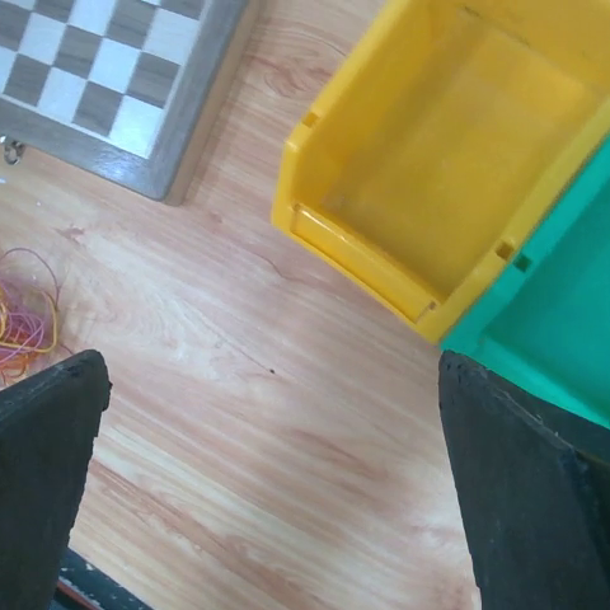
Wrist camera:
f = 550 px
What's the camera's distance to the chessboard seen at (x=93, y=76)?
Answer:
About 36.0 cm from the camera.
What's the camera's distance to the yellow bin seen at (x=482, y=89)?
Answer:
About 32.2 cm from the camera.
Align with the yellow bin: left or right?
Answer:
Right, I think.
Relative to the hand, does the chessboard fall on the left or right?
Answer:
It's left for the chessboard.
